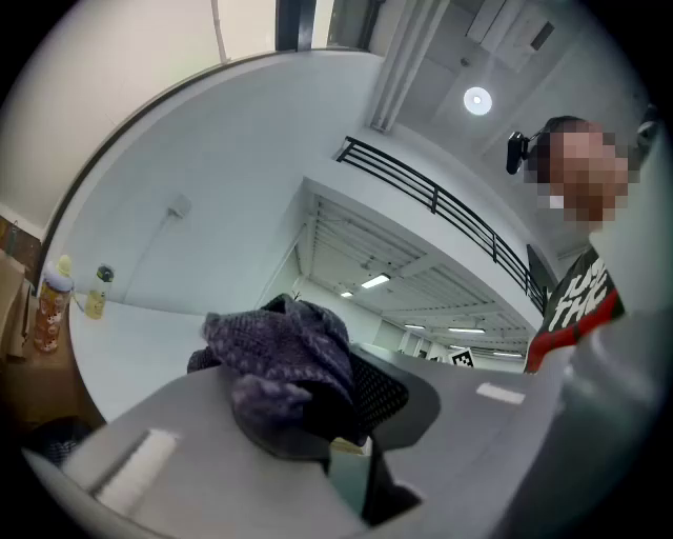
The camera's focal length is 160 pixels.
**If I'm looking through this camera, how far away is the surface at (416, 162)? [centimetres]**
255.3 cm.

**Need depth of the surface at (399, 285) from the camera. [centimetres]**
356.1 cm.

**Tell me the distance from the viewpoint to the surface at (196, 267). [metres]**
0.808 m.

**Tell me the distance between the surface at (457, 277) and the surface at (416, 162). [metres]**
2.266 m.

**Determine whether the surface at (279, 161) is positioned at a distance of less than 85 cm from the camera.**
No.

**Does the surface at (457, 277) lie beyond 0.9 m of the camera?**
Yes.

